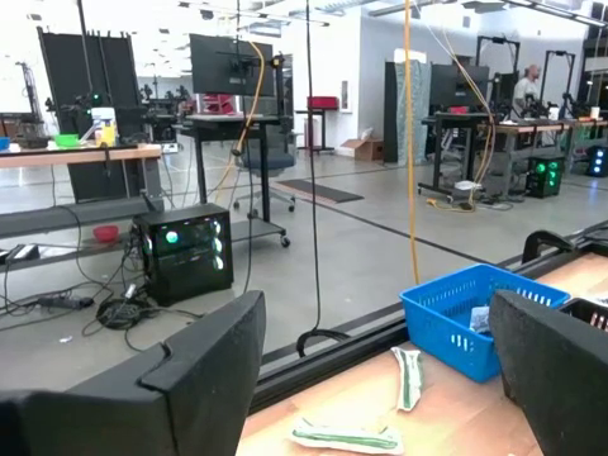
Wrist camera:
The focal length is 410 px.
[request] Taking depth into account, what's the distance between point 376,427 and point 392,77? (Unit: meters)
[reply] 4.73
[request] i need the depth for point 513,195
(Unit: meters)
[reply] 3.30
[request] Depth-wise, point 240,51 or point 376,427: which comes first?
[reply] point 376,427
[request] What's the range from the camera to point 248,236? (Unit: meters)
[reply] 2.51
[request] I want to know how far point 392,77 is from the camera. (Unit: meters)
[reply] 4.57
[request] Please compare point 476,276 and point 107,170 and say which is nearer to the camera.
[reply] point 476,276
